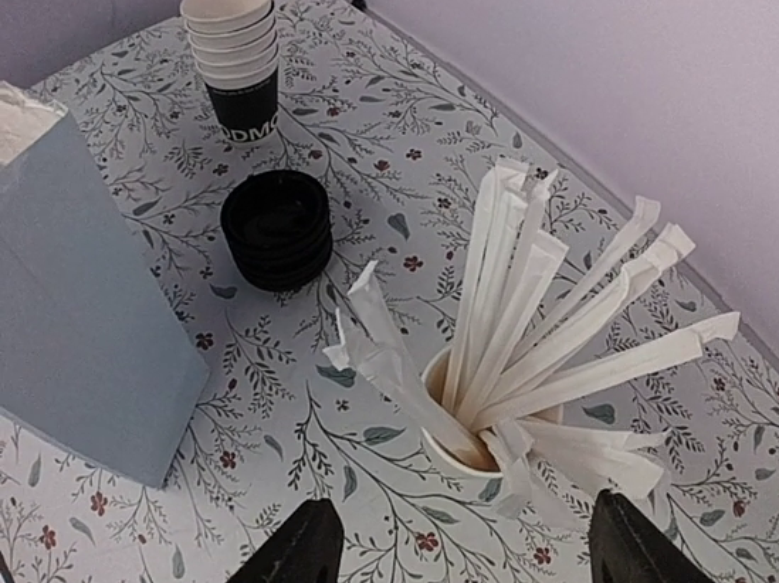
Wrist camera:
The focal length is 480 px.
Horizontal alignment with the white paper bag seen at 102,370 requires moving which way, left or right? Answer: Left, I think.
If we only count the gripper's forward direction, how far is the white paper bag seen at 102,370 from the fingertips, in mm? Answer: 109 millimetres.
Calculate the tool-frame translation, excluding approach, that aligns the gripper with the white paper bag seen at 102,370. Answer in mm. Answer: Shift 194 millimetres left and 51 millimetres down.
